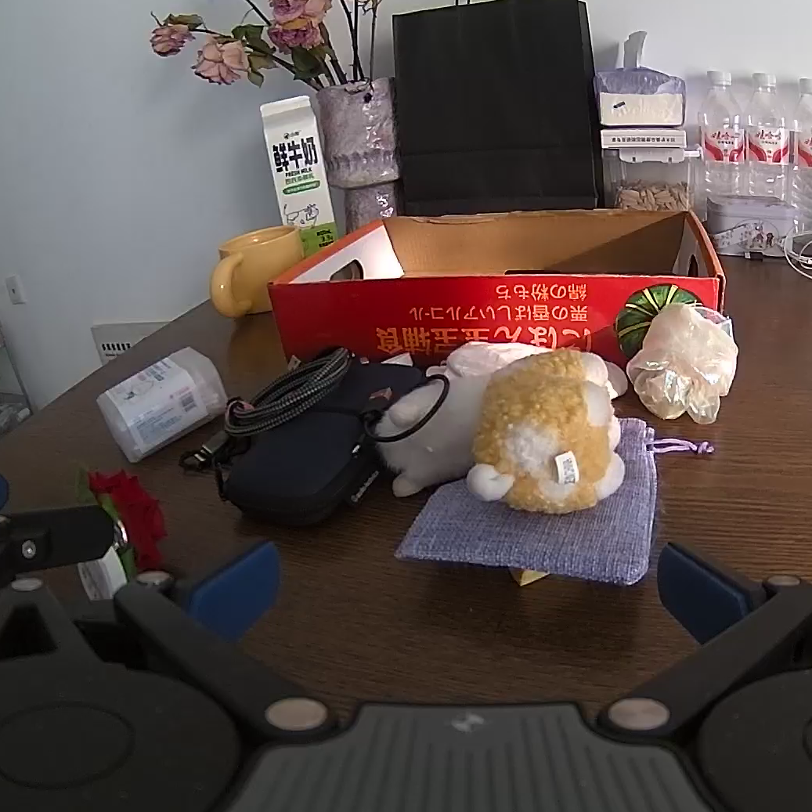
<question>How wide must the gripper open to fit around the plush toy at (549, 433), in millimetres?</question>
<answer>Side to side, the width of the plush toy at (549, 433) is about 54 mm.</answer>
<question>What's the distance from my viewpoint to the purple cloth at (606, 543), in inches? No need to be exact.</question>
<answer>The range from the camera to the purple cloth at (606, 543) is 8 in.</answer>
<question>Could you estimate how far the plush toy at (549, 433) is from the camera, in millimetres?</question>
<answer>From the viewpoint of this photo, the plush toy at (549, 433) is 211 mm away.</answer>
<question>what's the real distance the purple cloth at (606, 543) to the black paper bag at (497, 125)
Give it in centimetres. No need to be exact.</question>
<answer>The purple cloth at (606, 543) and the black paper bag at (497, 125) are 60 cm apart.</answer>
